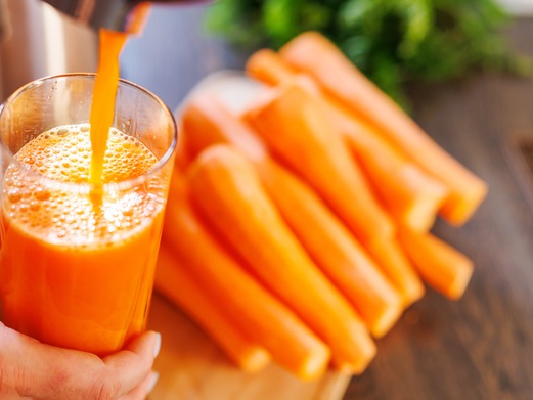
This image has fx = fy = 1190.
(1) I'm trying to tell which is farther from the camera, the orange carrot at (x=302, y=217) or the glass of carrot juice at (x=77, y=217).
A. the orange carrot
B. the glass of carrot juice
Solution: A
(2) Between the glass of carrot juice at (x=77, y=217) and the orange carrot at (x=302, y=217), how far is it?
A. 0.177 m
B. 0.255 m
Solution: B
